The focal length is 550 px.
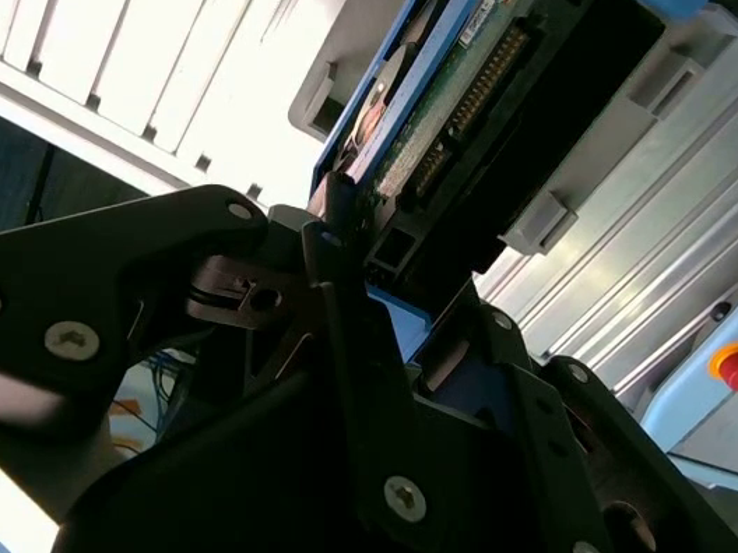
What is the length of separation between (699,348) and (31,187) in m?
1.35

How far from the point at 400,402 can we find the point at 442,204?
2.09 inches

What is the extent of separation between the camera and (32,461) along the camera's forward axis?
6.4 centimetres

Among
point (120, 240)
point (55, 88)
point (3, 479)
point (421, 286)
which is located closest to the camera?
point (3, 479)

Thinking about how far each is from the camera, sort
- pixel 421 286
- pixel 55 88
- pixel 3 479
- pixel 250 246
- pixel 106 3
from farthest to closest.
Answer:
pixel 55 88
pixel 106 3
pixel 421 286
pixel 250 246
pixel 3 479

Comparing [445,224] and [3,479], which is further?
[445,224]

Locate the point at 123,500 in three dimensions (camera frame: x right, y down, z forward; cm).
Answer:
(-2.6, 2.4, 5.8)

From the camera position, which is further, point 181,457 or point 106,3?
point 106,3

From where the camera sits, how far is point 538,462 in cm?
8.3

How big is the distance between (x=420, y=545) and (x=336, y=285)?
4.9cm

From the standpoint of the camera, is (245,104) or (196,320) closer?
(196,320)

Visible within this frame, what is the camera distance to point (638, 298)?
1.468 ft

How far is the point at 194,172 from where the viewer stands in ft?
1.25

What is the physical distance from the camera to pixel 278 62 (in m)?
0.34

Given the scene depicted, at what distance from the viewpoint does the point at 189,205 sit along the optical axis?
10.5 centimetres

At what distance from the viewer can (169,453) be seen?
0.212ft

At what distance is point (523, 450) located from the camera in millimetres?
86

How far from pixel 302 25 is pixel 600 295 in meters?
0.30

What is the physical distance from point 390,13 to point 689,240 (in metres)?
0.28

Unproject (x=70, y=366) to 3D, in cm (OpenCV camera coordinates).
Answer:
(-3.7, 1.1, 6.6)

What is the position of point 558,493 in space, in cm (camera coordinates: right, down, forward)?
(2.7, 3.1, 8.0)

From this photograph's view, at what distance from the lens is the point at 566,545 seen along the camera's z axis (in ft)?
0.24

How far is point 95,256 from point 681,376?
0.46m
